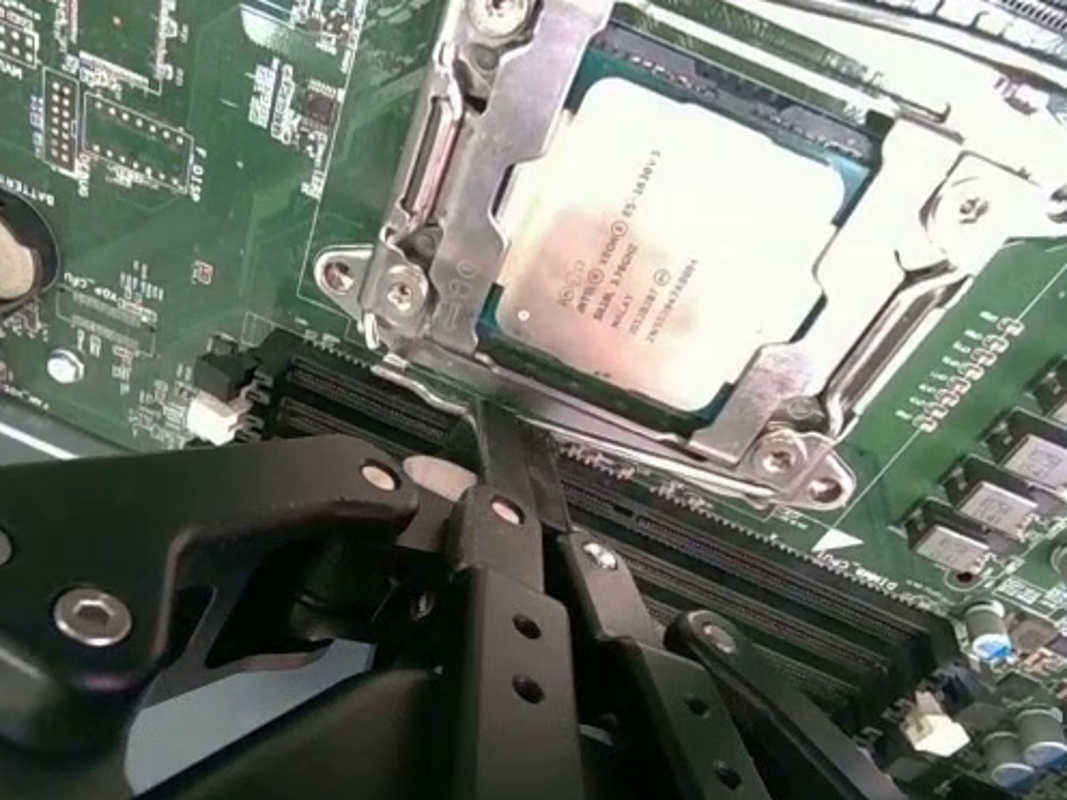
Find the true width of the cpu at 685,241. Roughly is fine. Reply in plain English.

Approximately 0.05 m.

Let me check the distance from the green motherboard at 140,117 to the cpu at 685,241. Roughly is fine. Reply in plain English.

0.09 m or so.

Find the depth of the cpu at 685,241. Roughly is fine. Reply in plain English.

The depth is 0.13 m.

